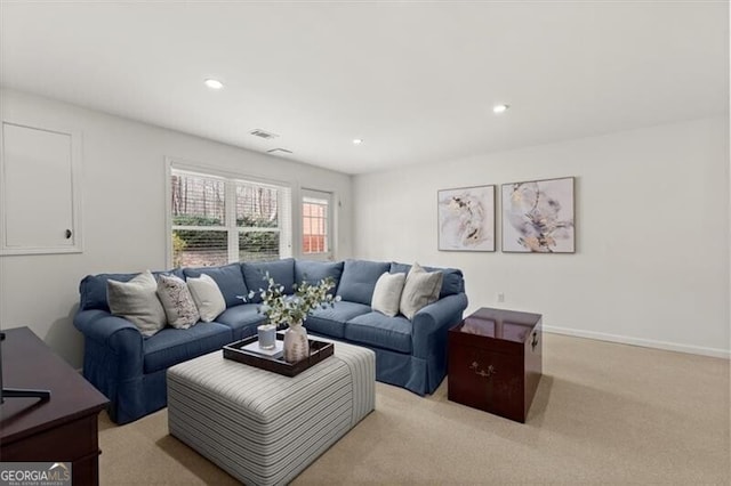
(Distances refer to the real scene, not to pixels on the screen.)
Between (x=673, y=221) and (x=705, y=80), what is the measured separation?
150cm

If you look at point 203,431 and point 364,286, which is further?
point 364,286

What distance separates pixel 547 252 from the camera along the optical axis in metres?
4.07

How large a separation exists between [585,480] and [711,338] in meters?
2.84

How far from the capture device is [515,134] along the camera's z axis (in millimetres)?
3695

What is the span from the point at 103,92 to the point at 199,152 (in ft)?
3.86

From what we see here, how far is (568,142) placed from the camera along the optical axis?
393 cm

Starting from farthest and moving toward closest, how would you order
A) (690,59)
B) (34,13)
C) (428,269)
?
(428,269), (690,59), (34,13)

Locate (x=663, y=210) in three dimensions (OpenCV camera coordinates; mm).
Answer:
(3089, -338, 3453)

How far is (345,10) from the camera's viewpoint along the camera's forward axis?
169 centimetres

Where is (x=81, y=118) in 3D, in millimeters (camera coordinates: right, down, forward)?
(-2442, -1076, 2861)

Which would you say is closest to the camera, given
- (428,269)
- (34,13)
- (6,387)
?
(6,387)

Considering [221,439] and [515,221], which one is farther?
[515,221]

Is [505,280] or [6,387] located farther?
[505,280]

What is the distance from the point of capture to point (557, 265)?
403cm

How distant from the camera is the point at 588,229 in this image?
151 inches

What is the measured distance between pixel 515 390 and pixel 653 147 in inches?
122

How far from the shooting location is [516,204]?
4.24m

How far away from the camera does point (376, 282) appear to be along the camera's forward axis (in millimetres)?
3514

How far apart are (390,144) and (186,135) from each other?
2288 mm

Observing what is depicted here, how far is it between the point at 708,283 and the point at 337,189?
474cm

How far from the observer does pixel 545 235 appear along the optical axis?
13.3ft

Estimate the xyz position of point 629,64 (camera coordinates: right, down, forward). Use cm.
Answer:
(178, -120, 223)
